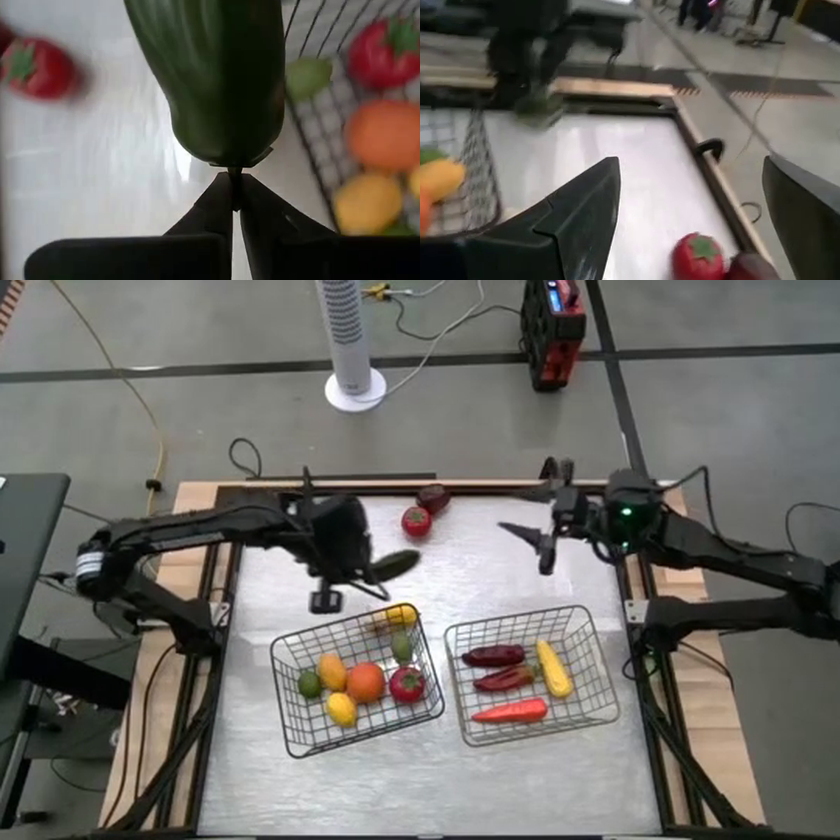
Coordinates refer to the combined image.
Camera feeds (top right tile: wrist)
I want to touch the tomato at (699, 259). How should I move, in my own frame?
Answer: In the tool frame, the tomato at (699, 259) is offset from the fingertips by 3.4 centimeters to the right, 24.3 centimeters down and 20.8 centimeters forward.
